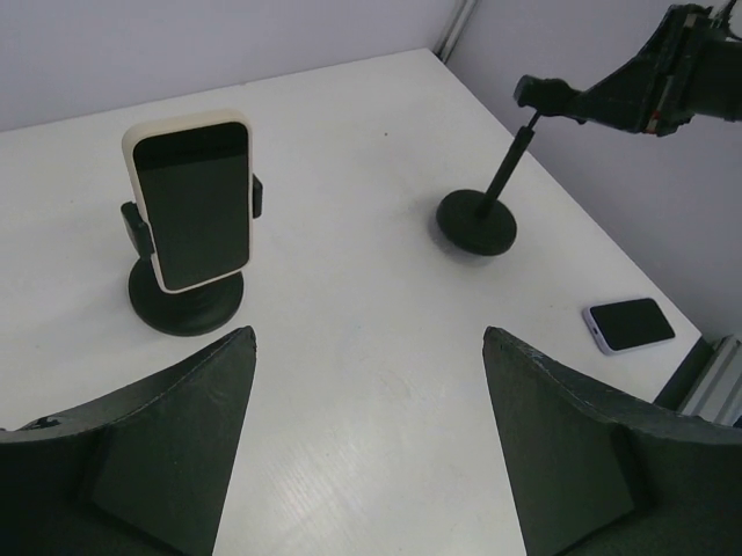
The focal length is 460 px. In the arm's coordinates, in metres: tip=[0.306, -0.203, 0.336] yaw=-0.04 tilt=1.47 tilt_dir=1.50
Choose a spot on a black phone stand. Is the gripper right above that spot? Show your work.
Black phone stand: pixel (197, 312)
Spot straight below the gripper: (257, 489)
Error right in the image ≈ -0.082 m
Error up in the image ≈ 0.156 m
Image right, in the arm's axes = (cos(yaw), sin(yaw)) = (cos(-0.04), sin(-0.04)) = (0.999, -0.040)
Image up, in the arm's axes = (-sin(yaw), cos(yaw)) = (0.040, 0.999)
Move = error right × image right + error up × image up = -0.082 × (0.999, -0.040) + 0.156 × (0.040, 0.999) = (-0.076, 0.159) m
New position = tip + move = (0.306, -0.203) + (-0.076, 0.159) = (0.230, -0.044) m
Length of the move = √((-0.076)² + 0.159²) = 0.176 m
Lined up (within 0.02 m)? 0.176 ≥ 0.02, so no
